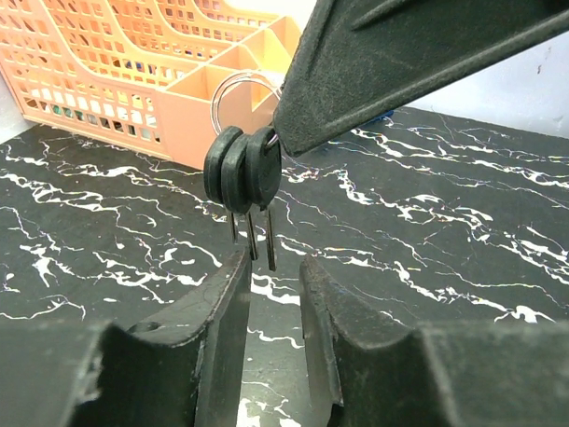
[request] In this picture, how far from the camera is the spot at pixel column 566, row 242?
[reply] 0.355 meters
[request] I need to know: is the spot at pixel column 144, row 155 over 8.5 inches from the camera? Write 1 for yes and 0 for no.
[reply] 1
